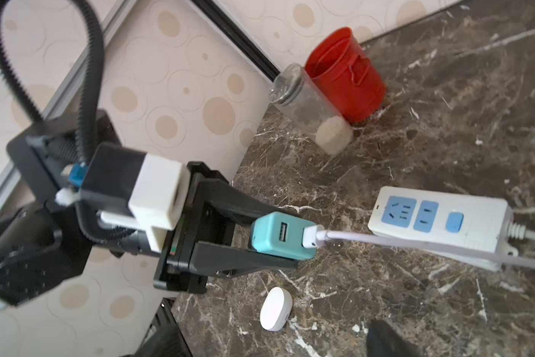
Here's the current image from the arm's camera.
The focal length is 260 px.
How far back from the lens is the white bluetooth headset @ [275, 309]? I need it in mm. 384 mm
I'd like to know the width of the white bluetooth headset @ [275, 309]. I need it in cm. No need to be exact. 4 cm
